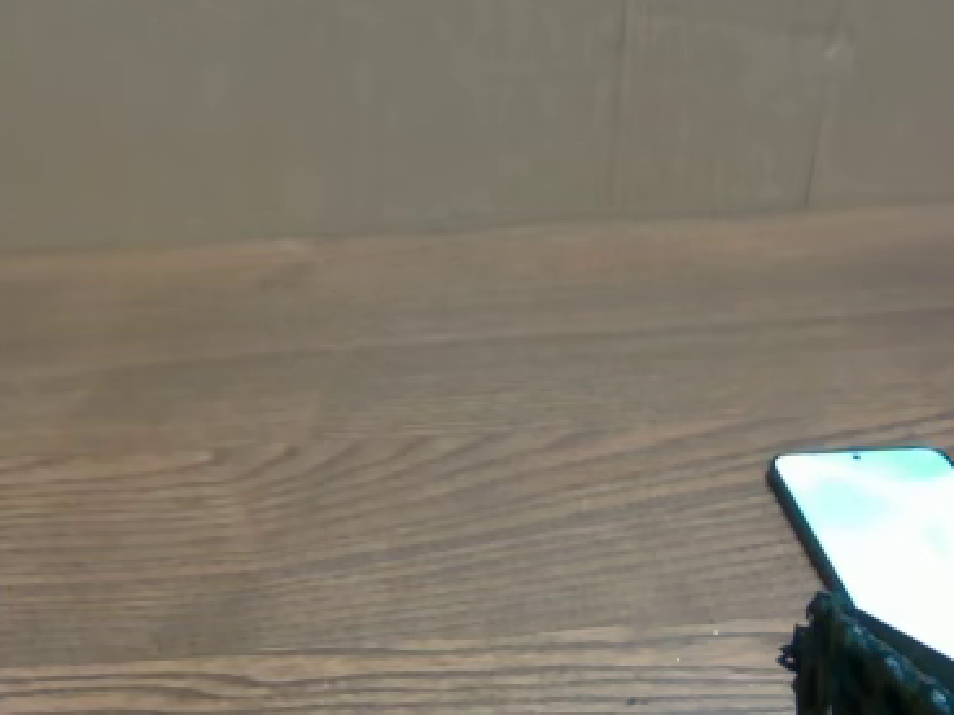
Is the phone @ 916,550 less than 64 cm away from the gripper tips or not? yes
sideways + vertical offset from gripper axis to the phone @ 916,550 right by 19.1 cm, down by 13.6 cm
